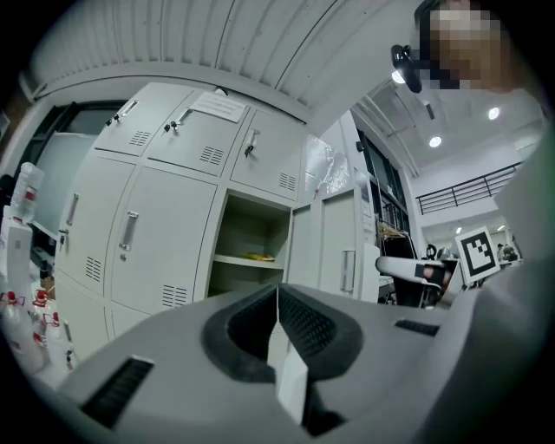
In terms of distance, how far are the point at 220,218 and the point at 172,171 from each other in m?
0.221

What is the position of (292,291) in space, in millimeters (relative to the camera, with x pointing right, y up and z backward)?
(10, -53, -93)

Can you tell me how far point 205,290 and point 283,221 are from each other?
455 millimetres

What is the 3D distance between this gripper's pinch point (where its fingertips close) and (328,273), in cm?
24.1

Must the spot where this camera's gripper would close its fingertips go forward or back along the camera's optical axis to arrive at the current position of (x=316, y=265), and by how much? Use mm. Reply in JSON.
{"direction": "forward", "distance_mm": 218}

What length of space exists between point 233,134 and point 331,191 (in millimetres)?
581

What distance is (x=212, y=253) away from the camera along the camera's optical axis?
0.344 metres

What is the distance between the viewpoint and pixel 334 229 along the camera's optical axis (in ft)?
1.080

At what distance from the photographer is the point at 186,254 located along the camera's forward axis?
0.311m

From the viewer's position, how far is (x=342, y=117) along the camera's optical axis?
6.597 feet

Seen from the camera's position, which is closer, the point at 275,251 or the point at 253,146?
the point at 253,146

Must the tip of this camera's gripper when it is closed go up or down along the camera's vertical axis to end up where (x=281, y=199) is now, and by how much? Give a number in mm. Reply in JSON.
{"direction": "up", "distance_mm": 136}

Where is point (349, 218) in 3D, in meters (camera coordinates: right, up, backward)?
(0.171, 0.011, -0.298)

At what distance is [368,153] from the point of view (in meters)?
2.750

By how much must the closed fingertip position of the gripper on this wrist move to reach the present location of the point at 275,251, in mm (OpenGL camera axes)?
(-27, -100, -556)

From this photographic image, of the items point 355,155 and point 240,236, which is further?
point 355,155

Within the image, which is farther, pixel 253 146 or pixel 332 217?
pixel 253 146

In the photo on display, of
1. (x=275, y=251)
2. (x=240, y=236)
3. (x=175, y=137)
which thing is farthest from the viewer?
(x=240, y=236)

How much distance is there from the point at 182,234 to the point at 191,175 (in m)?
0.183

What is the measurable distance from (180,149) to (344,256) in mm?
584

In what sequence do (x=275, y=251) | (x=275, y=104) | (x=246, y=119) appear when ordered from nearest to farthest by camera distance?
(x=246, y=119)
(x=275, y=251)
(x=275, y=104)

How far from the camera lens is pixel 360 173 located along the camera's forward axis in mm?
1663

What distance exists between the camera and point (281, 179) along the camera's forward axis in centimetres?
49.2

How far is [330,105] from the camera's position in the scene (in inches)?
40.98

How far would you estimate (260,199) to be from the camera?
17.69 inches

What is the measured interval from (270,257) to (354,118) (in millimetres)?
4299

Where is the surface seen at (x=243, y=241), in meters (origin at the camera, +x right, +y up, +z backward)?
(-0.218, -0.117, -0.775)
